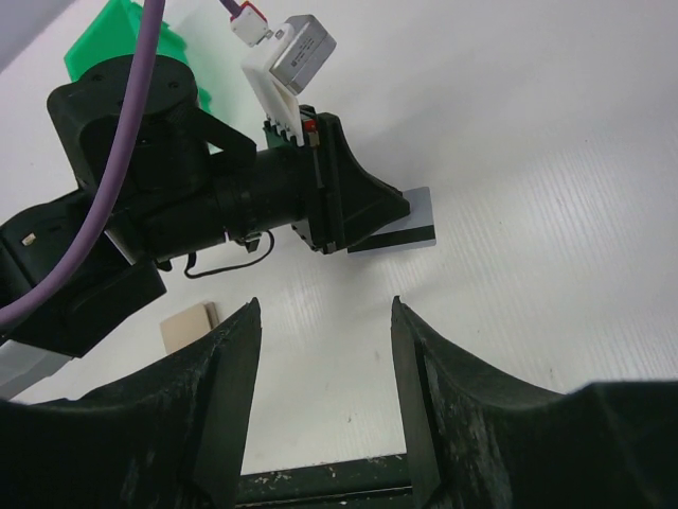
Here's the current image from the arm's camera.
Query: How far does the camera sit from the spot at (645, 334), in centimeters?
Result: 29.2
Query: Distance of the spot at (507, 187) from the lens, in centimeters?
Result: 33.9
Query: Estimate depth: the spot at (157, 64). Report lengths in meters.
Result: 0.217
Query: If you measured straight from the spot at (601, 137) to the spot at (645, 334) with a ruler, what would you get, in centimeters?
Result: 14.8
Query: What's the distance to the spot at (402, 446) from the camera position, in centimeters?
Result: 36.5
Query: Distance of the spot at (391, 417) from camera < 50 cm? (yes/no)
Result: yes
